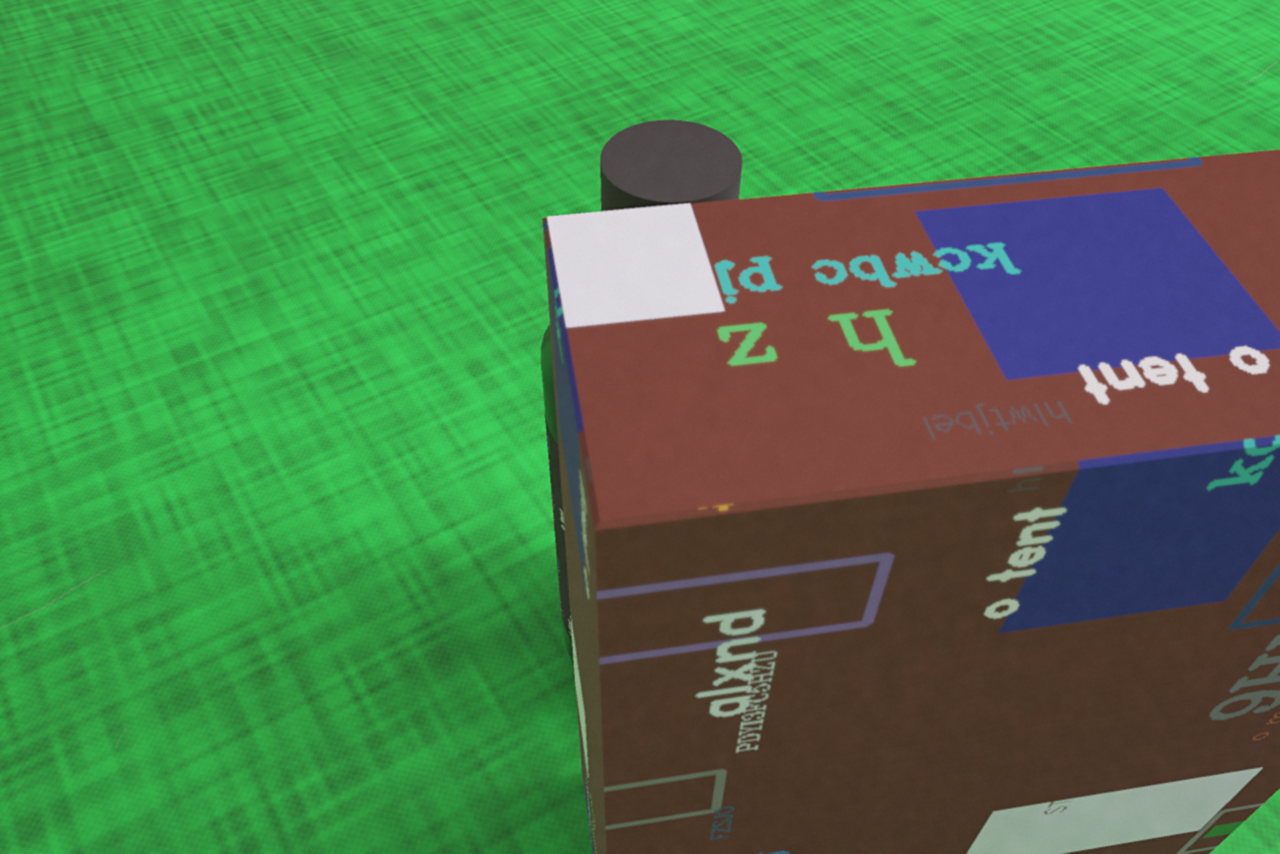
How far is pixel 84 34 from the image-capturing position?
0.621m

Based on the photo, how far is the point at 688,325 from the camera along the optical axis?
0.156m

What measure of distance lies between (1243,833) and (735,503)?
27.1 cm

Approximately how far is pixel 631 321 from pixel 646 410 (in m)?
0.018

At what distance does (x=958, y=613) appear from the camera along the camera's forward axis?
0.533ft

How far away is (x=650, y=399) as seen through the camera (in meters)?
0.146

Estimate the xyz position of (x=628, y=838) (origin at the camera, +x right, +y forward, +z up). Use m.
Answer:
(-0.002, 0.207, -0.079)

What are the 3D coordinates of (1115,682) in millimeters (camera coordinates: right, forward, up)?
(84, 190, -45)

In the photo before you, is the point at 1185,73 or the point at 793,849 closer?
the point at 793,849

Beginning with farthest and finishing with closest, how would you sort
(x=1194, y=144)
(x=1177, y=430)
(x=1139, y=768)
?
1. (x=1194, y=144)
2. (x=1139, y=768)
3. (x=1177, y=430)

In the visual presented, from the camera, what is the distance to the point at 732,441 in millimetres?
141

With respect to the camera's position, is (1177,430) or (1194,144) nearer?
(1177,430)

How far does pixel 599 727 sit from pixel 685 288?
7.4 cm

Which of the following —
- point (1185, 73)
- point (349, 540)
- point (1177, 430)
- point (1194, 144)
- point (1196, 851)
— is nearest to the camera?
point (1177, 430)

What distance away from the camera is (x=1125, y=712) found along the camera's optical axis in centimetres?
20.1

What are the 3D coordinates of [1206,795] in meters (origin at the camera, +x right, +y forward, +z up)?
(0.128, 0.244, -0.084)

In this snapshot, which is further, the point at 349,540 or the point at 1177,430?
the point at 349,540

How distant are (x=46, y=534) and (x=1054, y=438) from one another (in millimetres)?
363

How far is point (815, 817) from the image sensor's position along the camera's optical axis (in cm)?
21.5

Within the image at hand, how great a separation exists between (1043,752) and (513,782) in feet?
0.560

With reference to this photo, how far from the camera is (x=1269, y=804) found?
32.3cm

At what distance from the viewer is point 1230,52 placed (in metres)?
0.620

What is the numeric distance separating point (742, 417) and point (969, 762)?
0.340 ft
